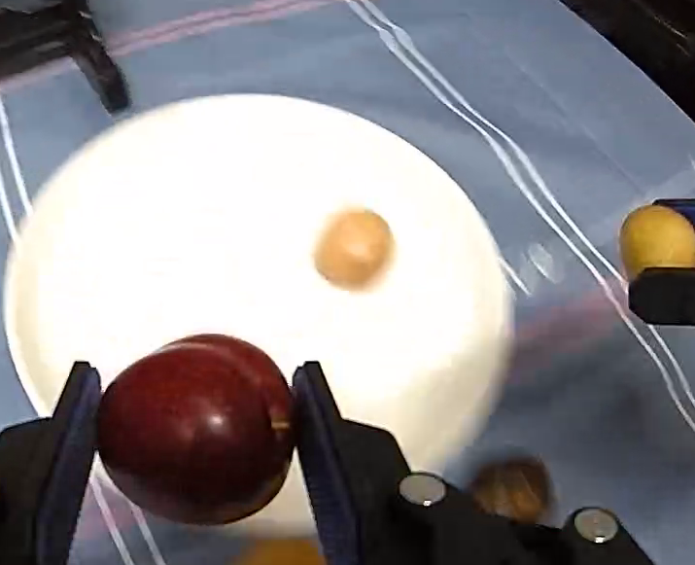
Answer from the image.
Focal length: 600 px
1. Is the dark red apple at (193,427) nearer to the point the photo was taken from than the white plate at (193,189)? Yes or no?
Yes
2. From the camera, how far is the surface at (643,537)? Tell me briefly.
Maybe 27.5 cm.
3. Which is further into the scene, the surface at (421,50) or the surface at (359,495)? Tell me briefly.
That's the surface at (421,50).
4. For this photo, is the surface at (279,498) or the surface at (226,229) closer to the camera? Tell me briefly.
The surface at (279,498), I think.
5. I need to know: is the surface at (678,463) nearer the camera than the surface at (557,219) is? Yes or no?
Yes
